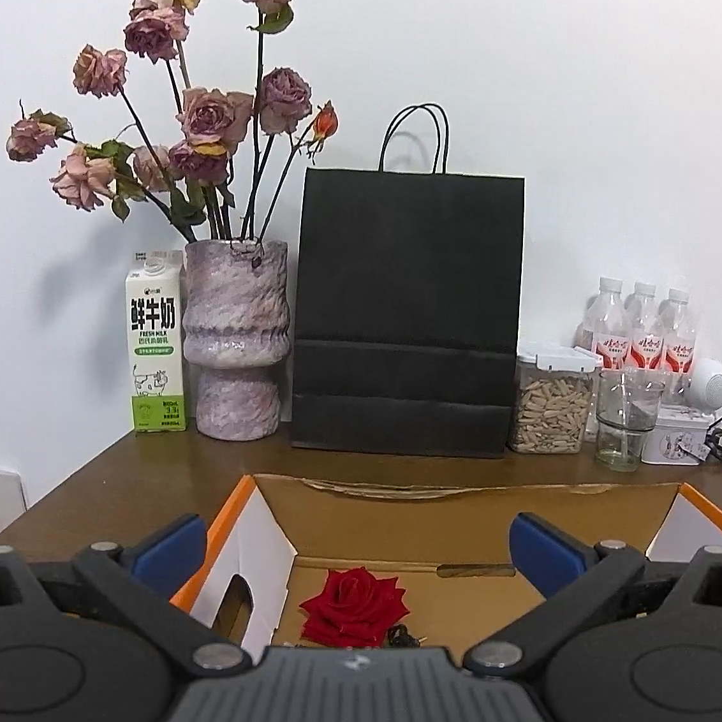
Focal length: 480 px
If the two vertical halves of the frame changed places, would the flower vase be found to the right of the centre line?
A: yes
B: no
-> A
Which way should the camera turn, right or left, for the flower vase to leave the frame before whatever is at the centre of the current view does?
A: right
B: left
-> A
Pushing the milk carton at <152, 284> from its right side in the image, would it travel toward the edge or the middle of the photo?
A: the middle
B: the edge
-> B
